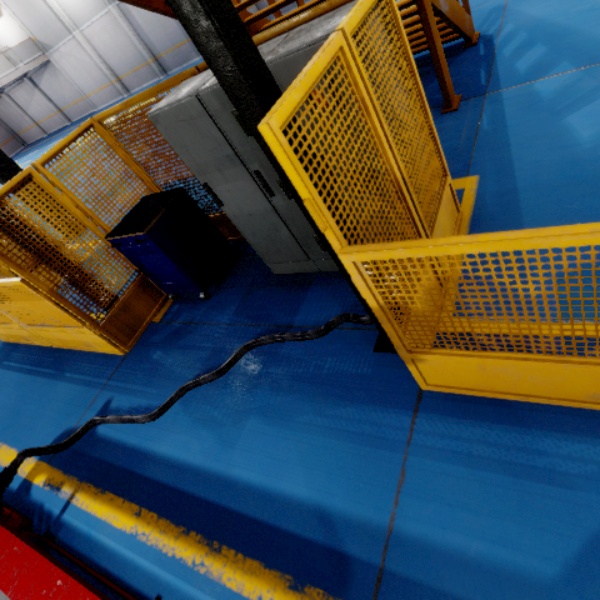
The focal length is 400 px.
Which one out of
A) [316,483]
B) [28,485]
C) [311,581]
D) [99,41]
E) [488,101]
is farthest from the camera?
[99,41]

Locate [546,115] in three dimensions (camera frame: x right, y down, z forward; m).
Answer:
(2.90, -2.16, 4.28)

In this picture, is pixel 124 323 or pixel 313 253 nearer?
pixel 313 253

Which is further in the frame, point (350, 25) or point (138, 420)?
point (138, 420)

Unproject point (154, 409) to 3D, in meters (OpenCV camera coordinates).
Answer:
(-1.51, 1.13, 4.50)

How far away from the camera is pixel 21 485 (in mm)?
4825

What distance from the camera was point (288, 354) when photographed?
157 inches

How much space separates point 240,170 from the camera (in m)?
3.69

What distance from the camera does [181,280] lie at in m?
5.23

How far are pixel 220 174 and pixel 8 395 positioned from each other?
504 cm

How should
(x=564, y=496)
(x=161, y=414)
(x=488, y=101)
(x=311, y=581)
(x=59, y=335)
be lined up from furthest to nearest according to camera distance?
(x=59, y=335) → (x=488, y=101) → (x=161, y=414) → (x=311, y=581) → (x=564, y=496)

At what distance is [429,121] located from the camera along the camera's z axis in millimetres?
3284

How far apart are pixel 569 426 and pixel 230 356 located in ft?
10.0

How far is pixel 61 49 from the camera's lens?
2583 cm

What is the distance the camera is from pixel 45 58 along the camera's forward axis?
26.7m

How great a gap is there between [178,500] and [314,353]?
165cm

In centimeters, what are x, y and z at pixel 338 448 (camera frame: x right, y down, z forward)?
(31, 111, 310)

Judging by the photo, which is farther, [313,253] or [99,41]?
[99,41]

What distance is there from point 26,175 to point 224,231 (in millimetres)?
2365

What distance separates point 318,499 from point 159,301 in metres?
3.85

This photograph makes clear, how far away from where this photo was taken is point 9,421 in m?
5.89

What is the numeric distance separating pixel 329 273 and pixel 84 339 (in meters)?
3.52

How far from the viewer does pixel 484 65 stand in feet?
19.0
